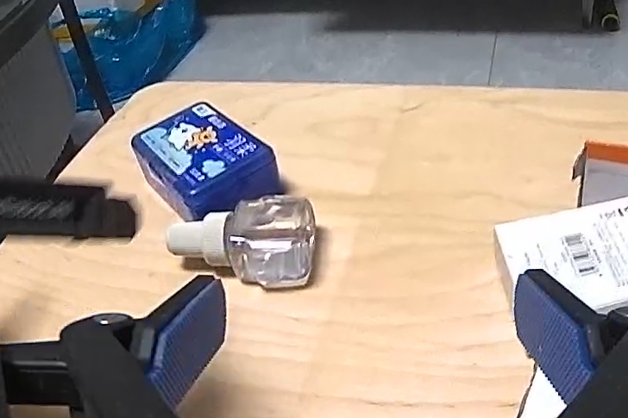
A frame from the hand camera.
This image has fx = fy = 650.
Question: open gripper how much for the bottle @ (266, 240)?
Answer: 3.9cm

